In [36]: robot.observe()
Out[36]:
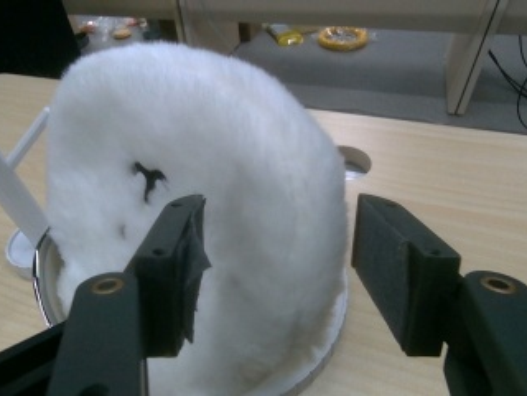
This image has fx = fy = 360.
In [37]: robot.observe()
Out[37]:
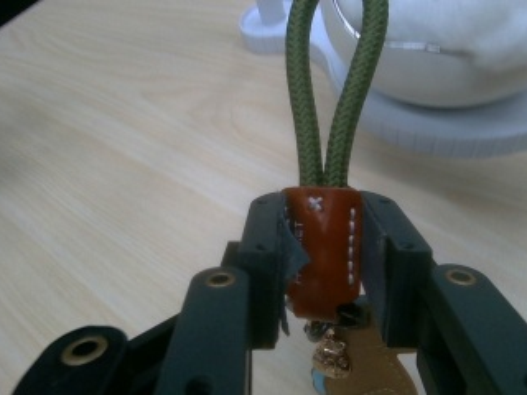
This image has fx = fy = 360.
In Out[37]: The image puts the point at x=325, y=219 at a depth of 8.1 centimetres.
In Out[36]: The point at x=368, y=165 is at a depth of 32.9 centimetres.
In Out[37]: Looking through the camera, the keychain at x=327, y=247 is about 8.3 centimetres away.
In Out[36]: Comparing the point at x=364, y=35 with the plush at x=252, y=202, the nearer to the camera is the plush at x=252, y=202.
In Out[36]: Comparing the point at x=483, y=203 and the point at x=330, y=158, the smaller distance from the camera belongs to the point at x=330, y=158.
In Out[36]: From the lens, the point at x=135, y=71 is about 11.6 centimetres away.
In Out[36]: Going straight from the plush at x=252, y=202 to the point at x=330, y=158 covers 2.4 centimetres.
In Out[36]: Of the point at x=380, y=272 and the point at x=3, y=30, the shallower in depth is the point at x=380, y=272.
